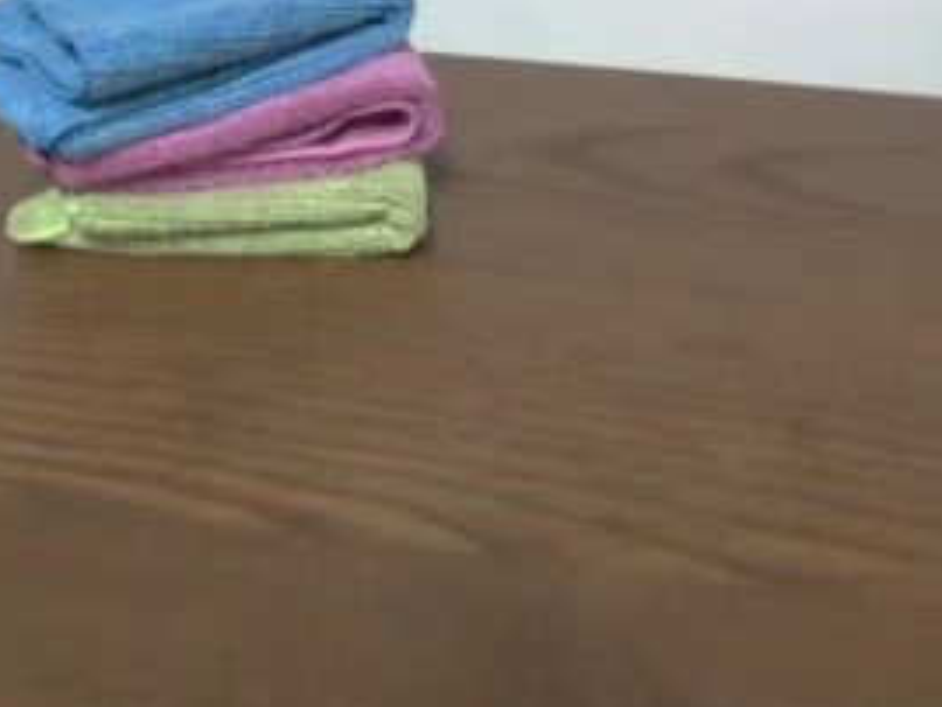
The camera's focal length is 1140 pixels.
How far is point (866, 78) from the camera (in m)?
0.620
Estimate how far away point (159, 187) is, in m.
0.427
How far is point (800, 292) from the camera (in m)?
0.435
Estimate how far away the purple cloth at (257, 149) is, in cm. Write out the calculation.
Real size ≈ 12.6 cm
Endpoints: (116, 192), (434, 96)
Apparent size = √((434 − 116)² + (192 − 96)²) = 332 px
Distance from the camera = focal length × real size / apparent size = 1140 × 12.6 / 332 = 43.3 cm
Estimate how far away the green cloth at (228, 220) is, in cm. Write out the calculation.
Real size ≈ 15.4 cm
Endpoints: (16, 238), (424, 205)
Apparent size = √((424 − 16)² + (238 − 205)²) = 409 px
Distance from the camera = focal length × real size / apparent size = 1140 × 15.4 / 409 = 42.9 cm
